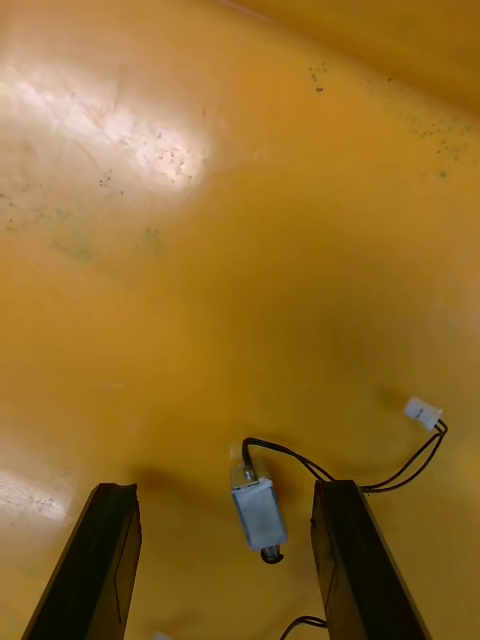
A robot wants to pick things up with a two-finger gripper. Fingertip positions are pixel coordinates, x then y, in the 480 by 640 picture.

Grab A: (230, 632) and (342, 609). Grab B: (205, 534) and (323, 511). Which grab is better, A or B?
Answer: B

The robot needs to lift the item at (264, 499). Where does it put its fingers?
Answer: [[205, 528], [319, 497]]

